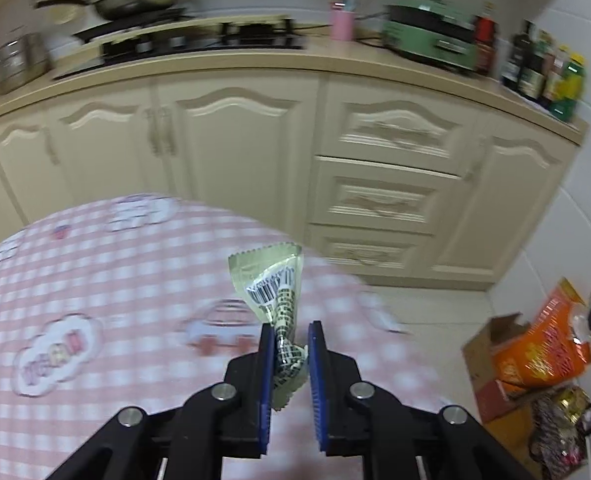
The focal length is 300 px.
Query: Compute the depth difference, pixel (x=60, y=249) minus the black barcode at (x=274, y=290). [centimeters] Return JSON.
Result: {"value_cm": 9.7}
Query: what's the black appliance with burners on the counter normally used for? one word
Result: Cooking
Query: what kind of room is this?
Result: It's a kitchen with cream cabinets and a long countertop.
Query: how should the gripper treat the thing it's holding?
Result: Grip it lightly so the thin wrapper doesn't tear or get crushed.
Query: In this picture, how far from the camera is pixel (x=472, y=302), in centimeters? Return JSON.
Result: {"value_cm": 108.5}
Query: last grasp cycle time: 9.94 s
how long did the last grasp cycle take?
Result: 9.94 s
